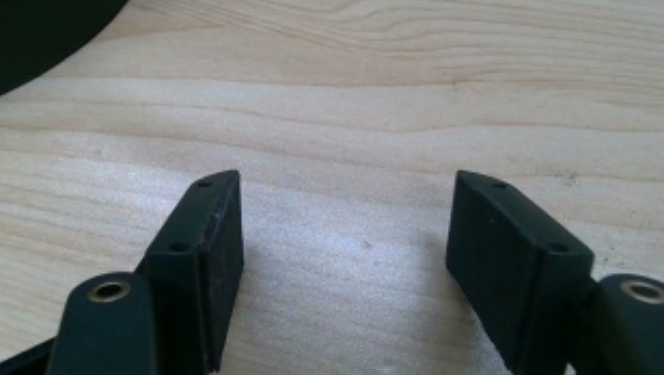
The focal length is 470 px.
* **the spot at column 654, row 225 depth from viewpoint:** 11.9cm
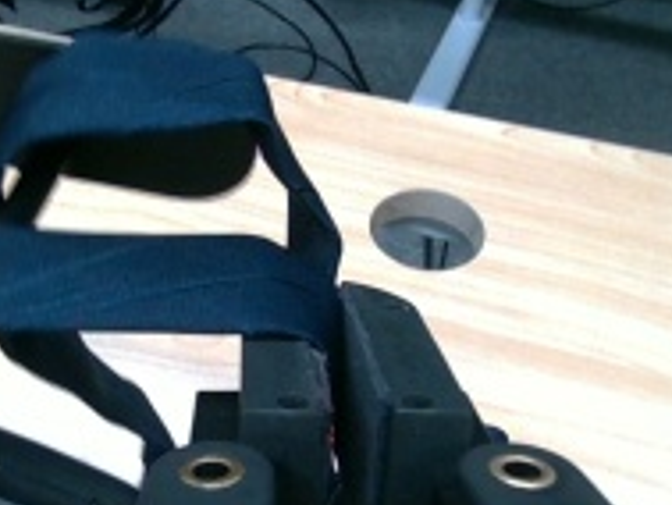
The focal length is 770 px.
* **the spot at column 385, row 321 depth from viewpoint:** 9.9cm
